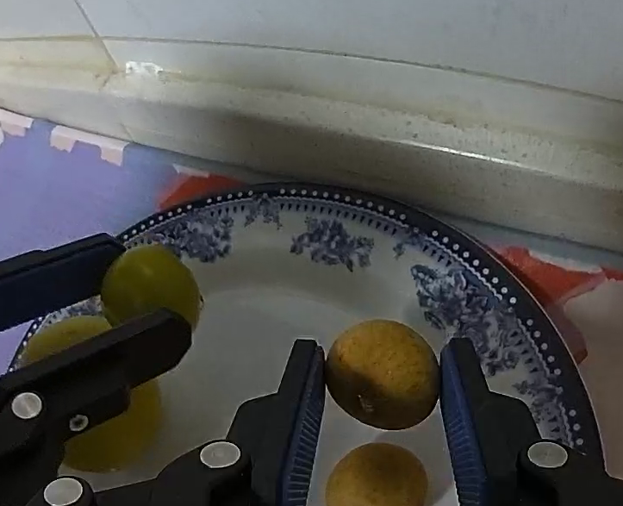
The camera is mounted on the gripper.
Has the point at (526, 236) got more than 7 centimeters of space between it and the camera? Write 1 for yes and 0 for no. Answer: 1
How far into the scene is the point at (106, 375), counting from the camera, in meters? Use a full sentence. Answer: Relative to the camera, the point at (106, 375) sits at a depth of 0.116 meters.
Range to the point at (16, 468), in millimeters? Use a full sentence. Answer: The point at (16, 468) sits 89 millimeters from the camera.
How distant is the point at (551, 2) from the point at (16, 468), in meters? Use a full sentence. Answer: The point at (16, 468) and the point at (551, 2) sit about 0.156 meters from each other.
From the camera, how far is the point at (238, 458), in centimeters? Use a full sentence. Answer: The range from the camera to the point at (238, 458) is 8.1 centimeters.
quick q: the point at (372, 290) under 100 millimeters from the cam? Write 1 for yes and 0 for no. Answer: 0
